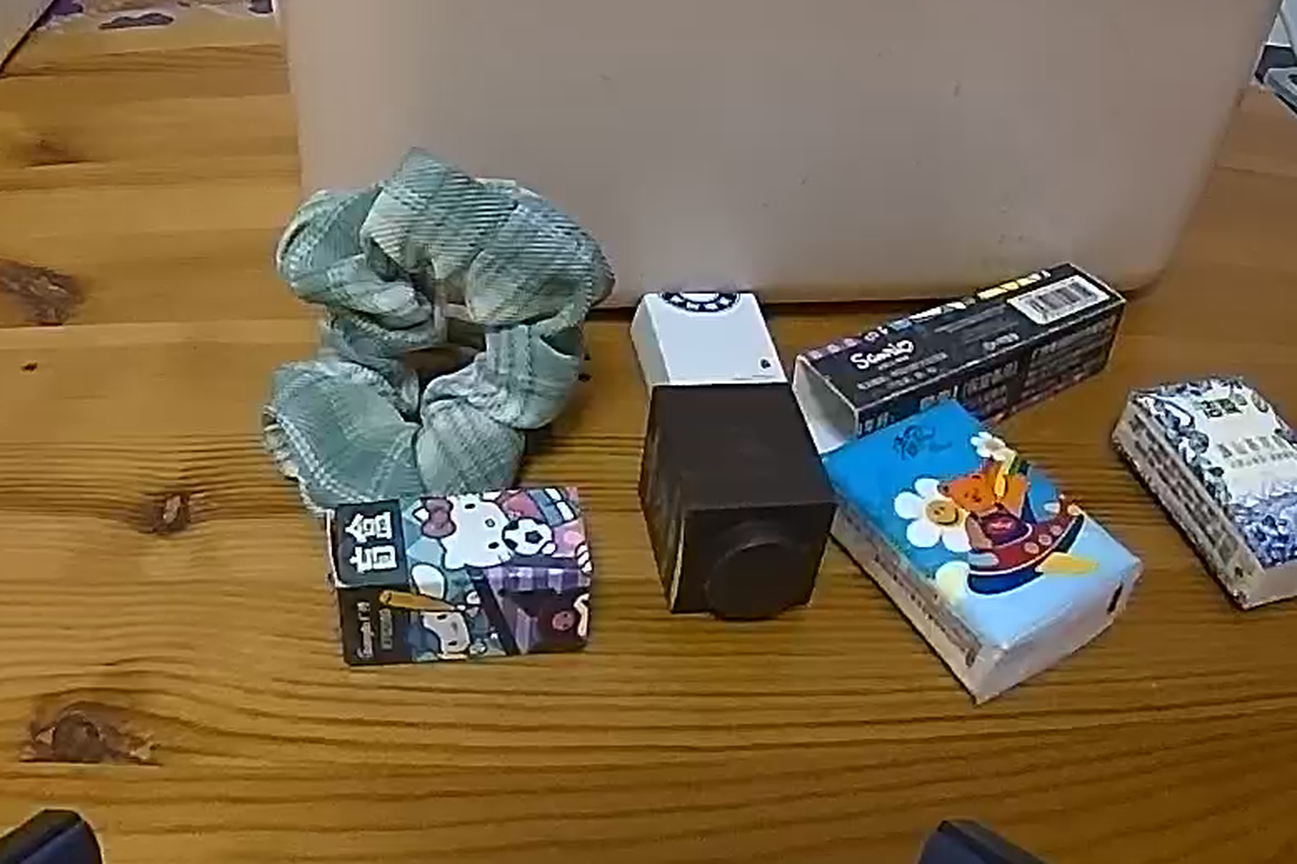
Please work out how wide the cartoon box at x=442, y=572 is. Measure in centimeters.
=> It's about 3.3 centimeters across.
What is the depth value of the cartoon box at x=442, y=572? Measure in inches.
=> The depth is 9.6 inches.
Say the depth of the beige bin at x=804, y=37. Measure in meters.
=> Maybe 0.273 meters.
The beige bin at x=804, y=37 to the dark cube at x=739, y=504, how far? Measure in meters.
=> I'd say 0.115 meters.
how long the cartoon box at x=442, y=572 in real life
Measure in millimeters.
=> Looks like 51 millimeters.
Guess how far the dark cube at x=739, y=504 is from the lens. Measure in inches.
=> That's 9.9 inches.
